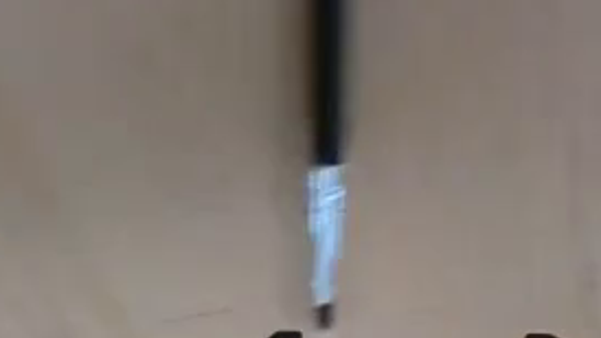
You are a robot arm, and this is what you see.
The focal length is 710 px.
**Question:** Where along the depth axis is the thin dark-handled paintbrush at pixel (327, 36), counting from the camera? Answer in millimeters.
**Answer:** 120 mm

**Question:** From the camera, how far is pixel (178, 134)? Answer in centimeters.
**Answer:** 12.7 cm

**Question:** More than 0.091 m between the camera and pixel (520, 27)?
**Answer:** yep

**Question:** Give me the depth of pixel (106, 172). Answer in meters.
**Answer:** 0.131 m

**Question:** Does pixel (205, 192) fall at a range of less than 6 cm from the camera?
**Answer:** nope

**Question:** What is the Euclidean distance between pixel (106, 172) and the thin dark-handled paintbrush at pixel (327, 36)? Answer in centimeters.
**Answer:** 4.7 cm

